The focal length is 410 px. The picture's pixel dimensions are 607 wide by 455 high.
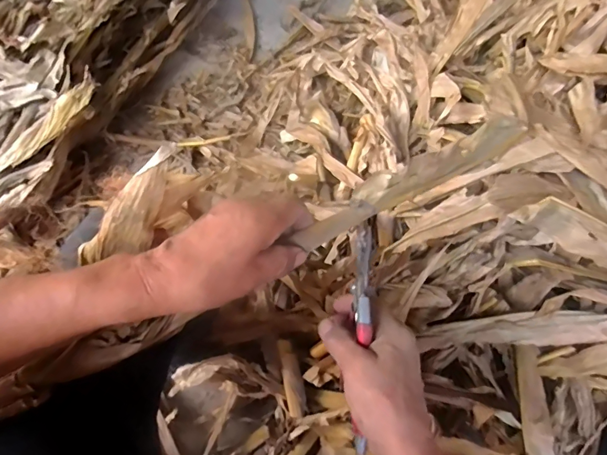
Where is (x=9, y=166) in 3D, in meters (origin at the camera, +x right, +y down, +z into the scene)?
(-0.565, -0.117, 0.791)

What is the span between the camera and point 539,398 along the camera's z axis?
664 millimetres

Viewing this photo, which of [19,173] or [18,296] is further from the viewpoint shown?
[19,173]

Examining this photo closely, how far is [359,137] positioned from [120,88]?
614 millimetres

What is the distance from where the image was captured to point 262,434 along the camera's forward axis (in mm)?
760

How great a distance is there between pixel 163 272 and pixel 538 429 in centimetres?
65.3

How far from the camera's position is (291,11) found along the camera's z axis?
4.103 ft

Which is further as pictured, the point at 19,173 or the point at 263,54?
the point at 263,54

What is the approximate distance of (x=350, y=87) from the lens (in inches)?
32.60

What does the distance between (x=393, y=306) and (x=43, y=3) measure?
1.124m

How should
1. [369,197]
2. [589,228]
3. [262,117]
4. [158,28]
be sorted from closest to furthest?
[369,197], [589,228], [262,117], [158,28]

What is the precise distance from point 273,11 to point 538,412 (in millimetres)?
1245

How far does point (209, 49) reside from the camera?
3.922ft

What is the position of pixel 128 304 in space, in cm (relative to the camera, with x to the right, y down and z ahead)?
(-11.8, 5.2, 27.8)

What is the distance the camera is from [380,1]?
126.0 cm

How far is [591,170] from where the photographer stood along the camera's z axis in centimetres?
56.1

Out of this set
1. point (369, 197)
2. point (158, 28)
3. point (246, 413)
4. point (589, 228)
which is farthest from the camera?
point (158, 28)

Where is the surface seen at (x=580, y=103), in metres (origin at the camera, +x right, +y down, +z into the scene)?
(0.419, -0.188, 0.624)

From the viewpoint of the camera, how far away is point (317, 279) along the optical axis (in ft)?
2.164

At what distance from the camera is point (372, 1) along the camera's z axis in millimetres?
1196

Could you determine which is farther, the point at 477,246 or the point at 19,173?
the point at 19,173

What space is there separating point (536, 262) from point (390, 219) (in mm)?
234

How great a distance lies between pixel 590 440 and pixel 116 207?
0.770 m
